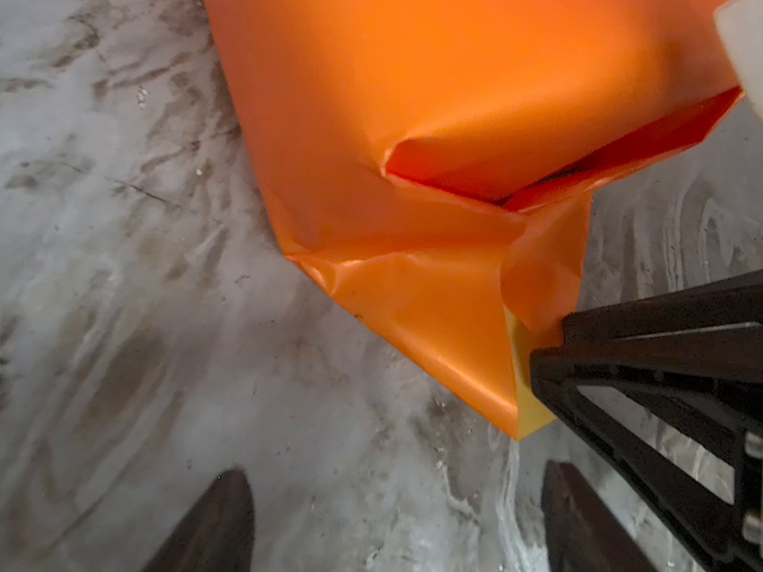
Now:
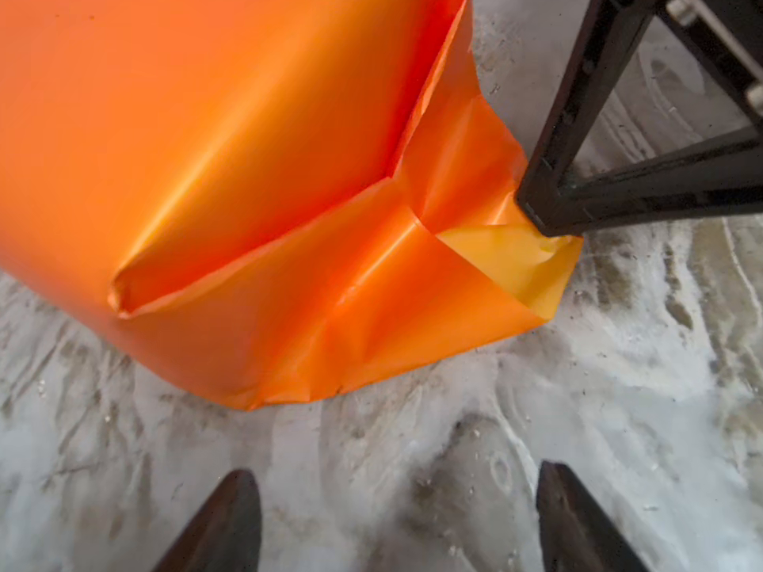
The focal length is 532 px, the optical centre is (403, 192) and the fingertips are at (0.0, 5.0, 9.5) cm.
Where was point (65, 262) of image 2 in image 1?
[361, 86]
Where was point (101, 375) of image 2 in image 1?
[205, 128]
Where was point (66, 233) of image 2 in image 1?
[374, 63]
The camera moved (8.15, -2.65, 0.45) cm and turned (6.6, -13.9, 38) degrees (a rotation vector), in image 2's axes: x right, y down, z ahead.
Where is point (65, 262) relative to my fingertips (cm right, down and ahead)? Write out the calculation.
Same point in image 1: (361, 86)
Lens distortion: small
Corrected for the turn = (361, 86) rotated by (-6.6, 13.9, -38) degrees = (445, 151)
Disparity in x = 445 - 65 = 380 px
Pixels from centre = 445 - 403 = 42 px
Depth = (focal length × move right - pixels from centre × move ahead) / disparity = (532 × 8.15 - 42 × 0.45) / 380 = (4335.8 - 18.9) / 380 = 4316.9 / 380 = 11.4 cm
Right of the camera = (x - centre x) × depth / focal length = (65 - 403) × 11.4 / 532 = -7.2 cm
Down from the camera = (y - centre y) × depth / focal length = (262 - 192) × 11.4 / 532 = 1.5 cm
Offset = (right, down, depth) - fingertips = (-7.2, 1.5, 11.4) - (0.0, 5.0, 9.5) = (-7.2, -3.5, 1.9) cm
Between the fingers? no
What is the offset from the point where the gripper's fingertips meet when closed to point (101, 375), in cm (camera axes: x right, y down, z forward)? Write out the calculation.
Same point in image 1: (205, 128)
Lens distortion: small
Corrected for the turn = (205, 128) rotated by (-6.6, 13.9, -38) degrees = (355, 275)
Disparity in x = 355 - 101 = 254 px
Pixels from centre = 355 - 403 = -48 px
Depth = (focal length × move right - pixels from centre × move ahead) / disparity = (532 × 8.15 - (-48) × 0.45) / 254 = (4335.8 - (-21.6)) / 254 = 4357.4 / 254 = 17.2 cm
Right of the camera ≈ -9.8 cm
Down from the camera ≈ 5.5 cm
Offset = (right, down, depth) - fingertips = (-9.8, 5.5, 17.2) - (0.0, 5.0, 9.5) = (-9.8, 0.5, 7.7) cm
Between the fingers? no
